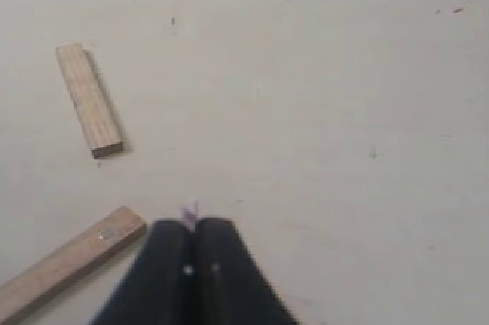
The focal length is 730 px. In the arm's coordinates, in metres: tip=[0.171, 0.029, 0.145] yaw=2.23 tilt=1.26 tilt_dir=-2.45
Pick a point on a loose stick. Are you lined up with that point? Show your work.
Loose stick: at (33, 290)
Where the gripper would land if lowered vertically: below the picture
Offset right in the picture ≈ -0.085 m
Offset up in the picture ≈ 0.127 m
Picture right, in the arm's axes = (cos(yaw), sin(yaw)) = (cos(2.23), sin(2.23)) = (-0.612, 0.790)
Picture up, in the arm's axes = (-sin(yaw), cos(yaw)) = (-0.790, -0.612)
Move = offset right · picture right + offset up · picture up = -0.085 · (-0.612, 0.790) + 0.127 · (-0.790, -0.612) = (-0.048, -0.145) m
New position = tip + move = (0.171, 0.029) + (-0.048, -0.145) = (0.123, -0.116) m
Distance to move = √((-0.048)² + (-0.145)²) = 0.153 m
Lined up (within 0.02 m)? 0.153 ≥ 0.02, so no
